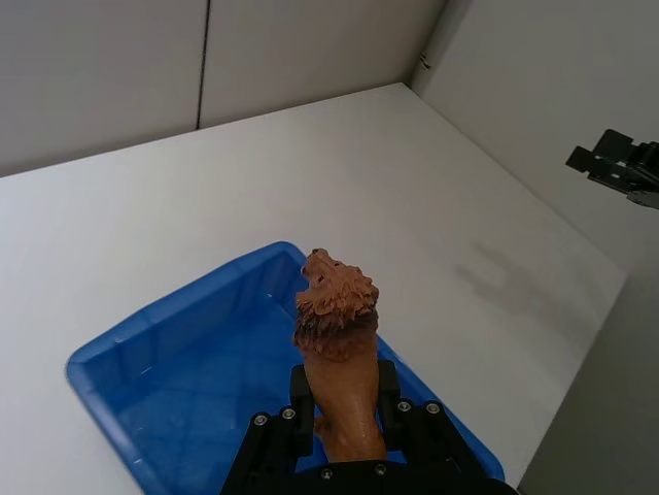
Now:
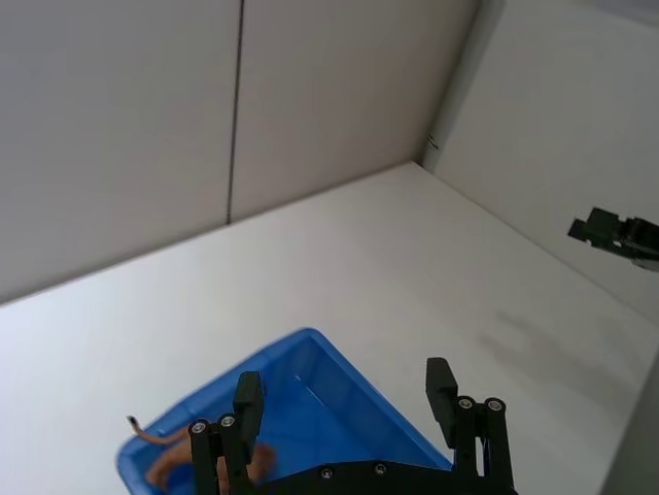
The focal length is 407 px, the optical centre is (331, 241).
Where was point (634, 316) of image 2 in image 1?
[602, 257]
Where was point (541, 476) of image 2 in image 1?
[503, 400]
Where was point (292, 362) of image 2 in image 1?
[265, 277]
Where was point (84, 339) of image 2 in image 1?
[30, 241]
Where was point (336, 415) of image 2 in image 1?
hidden
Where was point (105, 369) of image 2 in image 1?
[55, 274]
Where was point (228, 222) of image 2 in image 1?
[197, 126]
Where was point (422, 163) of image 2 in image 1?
[411, 84]
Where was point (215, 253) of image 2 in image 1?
[182, 159]
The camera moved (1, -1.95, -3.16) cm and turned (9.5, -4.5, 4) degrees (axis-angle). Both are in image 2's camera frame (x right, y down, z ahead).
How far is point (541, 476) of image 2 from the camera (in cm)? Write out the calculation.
In image 1: (503, 400)
Lens distortion: small
Without the rotation = (503, 400) rotated by (-9.5, 4.5, -4) degrees = (573, 477)
Parallax in x = 573 - 541 = 32 px
Pixels from centre = 573 - 331 = 242 px
Depth = (focal length · move right - pixels from centre · move ahead) / parallax = (407 · 1 - 242 · (-3.16)) / 32 = (407 - (-764.72)) / 32 = 1171.72 / 32 = 36.6 cm
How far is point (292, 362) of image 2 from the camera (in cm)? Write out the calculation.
In image 1: (265, 277)
Lens distortion: small
Without the rotation = (265, 277) rotated by (-9.5, 4.5, -4) degrees = (301, 350)
Parallax in y = 350 - 362 = -12 px
Pixels from centre = 350 - 241 = 109 px
Depth = (focal length · move down - pixels from centre · move ahead) / parallax = (407 · (-1.95) - 109 · (-3.16)) / (-12) = (-793.65 - (-344.44)) / (-12) = -449.21 / (-12) = 37.4 cm
